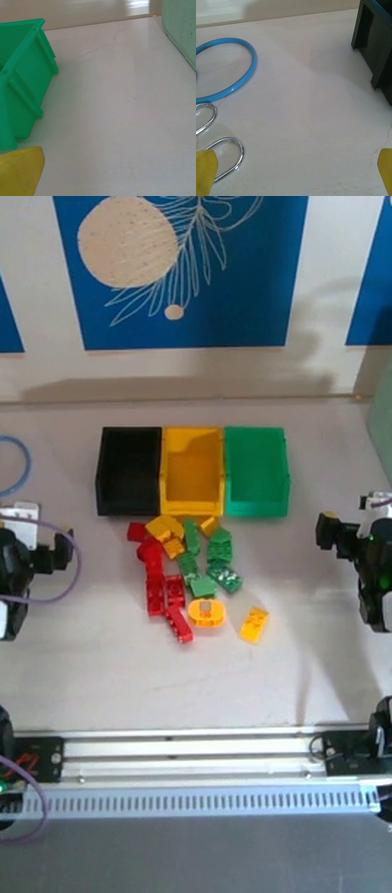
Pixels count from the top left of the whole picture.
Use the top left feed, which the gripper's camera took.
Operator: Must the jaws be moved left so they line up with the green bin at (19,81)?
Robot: yep
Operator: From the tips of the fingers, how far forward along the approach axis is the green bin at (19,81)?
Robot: Still 9.6 cm.
